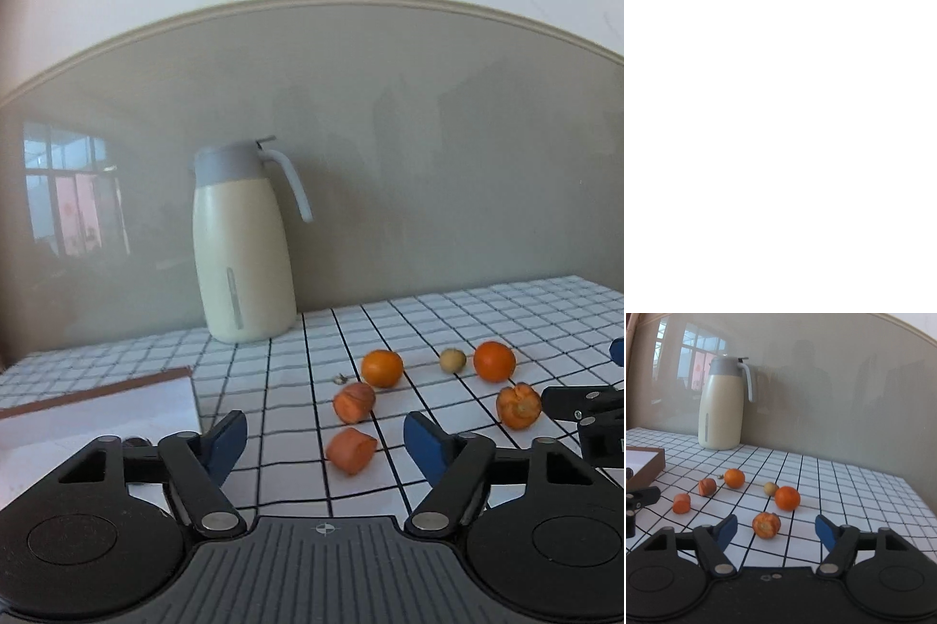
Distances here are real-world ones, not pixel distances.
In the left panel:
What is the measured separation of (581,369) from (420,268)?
34.1cm

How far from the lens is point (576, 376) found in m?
0.29

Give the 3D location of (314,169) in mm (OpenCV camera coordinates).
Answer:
(3, -226, 540)

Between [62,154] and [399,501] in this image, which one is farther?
[62,154]

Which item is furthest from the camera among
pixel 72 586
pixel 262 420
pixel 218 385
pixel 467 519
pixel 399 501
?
pixel 218 385

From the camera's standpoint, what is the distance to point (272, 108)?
1.669 feet

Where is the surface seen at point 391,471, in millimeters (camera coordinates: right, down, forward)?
(54, 109, 226)

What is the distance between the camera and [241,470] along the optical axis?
245mm

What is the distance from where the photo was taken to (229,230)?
1.453 feet

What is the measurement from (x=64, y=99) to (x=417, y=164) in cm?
66.5

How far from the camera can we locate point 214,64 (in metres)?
0.48

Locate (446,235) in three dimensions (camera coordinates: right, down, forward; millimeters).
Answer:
(231, -134, 580)

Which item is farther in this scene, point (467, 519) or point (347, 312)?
point (347, 312)

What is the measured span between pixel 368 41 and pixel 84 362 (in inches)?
27.91

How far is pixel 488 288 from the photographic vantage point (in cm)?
58.1

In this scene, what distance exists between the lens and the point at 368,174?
54.7 cm

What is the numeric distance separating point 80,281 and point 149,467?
61.8cm

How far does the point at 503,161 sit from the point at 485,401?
19.04 inches

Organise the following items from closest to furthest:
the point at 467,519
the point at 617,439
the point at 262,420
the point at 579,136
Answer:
the point at 467,519 → the point at 617,439 → the point at 262,420 → the point at 579,136

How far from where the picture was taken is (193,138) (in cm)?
51.4

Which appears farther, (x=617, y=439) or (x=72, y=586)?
(x=617, y=439)

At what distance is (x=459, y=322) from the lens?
458 mm

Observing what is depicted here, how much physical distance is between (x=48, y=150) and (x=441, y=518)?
0.76 meters
